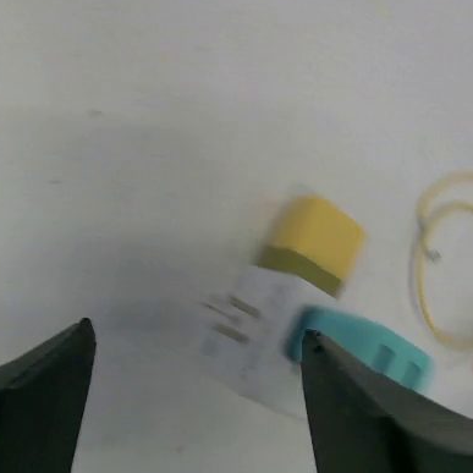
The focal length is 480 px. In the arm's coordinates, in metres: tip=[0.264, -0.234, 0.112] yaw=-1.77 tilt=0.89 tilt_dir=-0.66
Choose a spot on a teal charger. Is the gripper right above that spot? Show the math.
Teal charger: pixel (380, 347)
Where the gripper would land: (110, 296)
Error right in the image ≈ 0.079 m
Error up in the image ≈ -0.012 m
Image right, in the arm's axes = (cos(yaw), sin(yaw)) = (cos(-1.77), sin(-1.77)) = (-0.198, -0.980)
Image up, in the arm's axes = (-sin(yaw), cos(yaw)) = (0.980, -0.198)
Move = error right * image right + error up * image up = 0.079 * (-0.198, -0.980) + (-0.012) * (0.980, -0.198) = (-0.027, -0.075) m
New position = tip + move = (0.264, -0.234) + (-0.027, -0.075) = (0.237, -0.309) m
Length of the move = sqrt((-0.027)^2 + (-0.075)^2) = 0.080 m
Lined up (within 0.02 m)? 0.080 >= 0.02, so no
